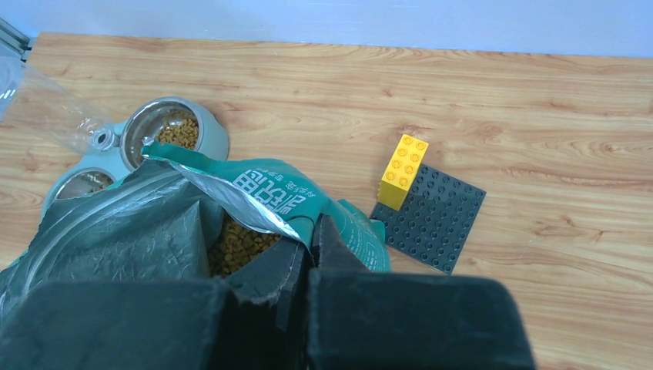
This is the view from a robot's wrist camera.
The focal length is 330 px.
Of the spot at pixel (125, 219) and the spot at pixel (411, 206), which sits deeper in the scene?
spot at pixel (411, 206)
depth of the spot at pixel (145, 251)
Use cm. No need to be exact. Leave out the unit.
16
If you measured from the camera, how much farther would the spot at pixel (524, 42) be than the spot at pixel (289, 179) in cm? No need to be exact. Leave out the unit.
36
